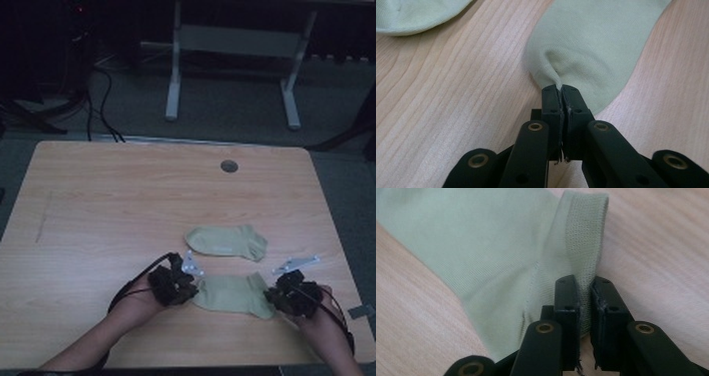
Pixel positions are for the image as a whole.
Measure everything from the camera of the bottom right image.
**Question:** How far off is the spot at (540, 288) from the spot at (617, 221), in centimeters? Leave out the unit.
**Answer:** 6.2

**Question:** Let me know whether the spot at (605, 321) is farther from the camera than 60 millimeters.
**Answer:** yep

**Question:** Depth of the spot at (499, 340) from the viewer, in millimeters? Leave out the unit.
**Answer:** 100

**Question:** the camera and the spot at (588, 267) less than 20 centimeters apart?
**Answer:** yep

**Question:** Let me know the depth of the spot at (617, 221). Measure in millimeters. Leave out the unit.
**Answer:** 122

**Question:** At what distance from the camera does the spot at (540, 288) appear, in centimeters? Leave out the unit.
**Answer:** 9.9

